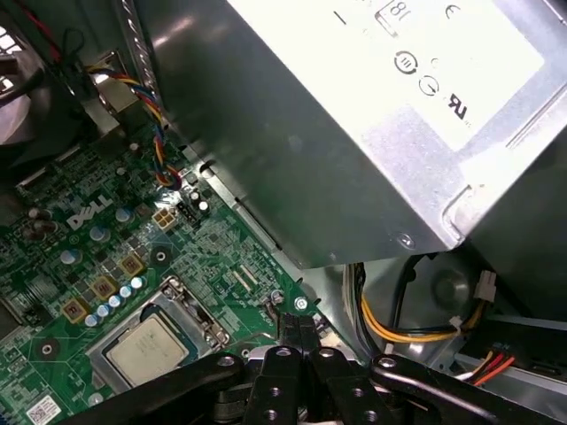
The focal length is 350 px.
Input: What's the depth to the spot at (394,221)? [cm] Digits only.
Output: 9.3
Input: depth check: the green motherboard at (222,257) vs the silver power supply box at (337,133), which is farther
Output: green motherboard
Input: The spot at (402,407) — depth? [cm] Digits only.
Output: 9.9
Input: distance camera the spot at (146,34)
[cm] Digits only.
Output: 14.8
